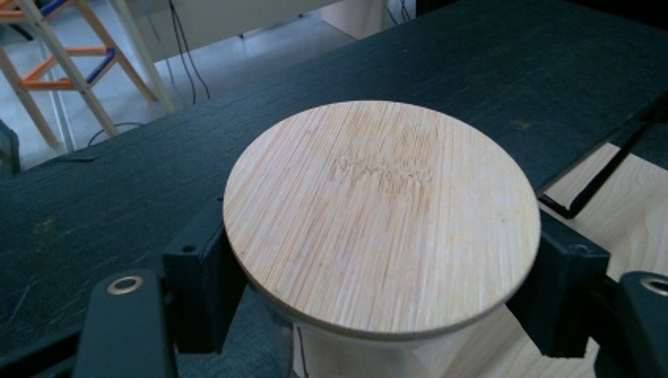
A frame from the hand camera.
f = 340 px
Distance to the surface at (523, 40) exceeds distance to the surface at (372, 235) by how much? Roughly 9.4 inches.
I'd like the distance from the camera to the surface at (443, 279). Roughly 2.4 inches.
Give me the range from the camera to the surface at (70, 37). Roughly 91.9 inches.
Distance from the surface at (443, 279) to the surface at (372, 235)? Roughly 0.6 inches.
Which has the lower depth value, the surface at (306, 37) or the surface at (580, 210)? The surface at (580, 210).
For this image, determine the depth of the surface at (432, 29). Roughly 13.0 inches.
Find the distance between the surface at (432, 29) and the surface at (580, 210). Roughly 11.4 inches.
